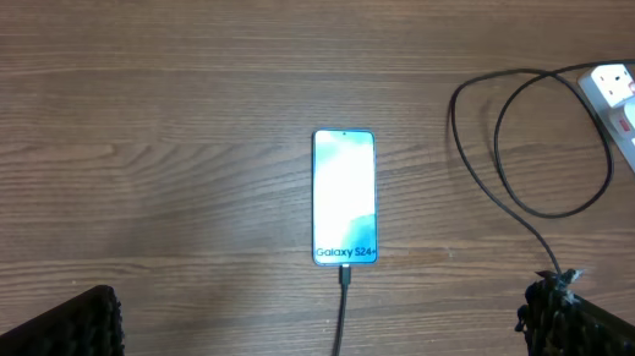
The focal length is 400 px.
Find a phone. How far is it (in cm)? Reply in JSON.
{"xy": [344, 147], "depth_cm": 47.9}
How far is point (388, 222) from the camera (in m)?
0.482
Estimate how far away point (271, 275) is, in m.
0.448
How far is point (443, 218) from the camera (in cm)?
49.5
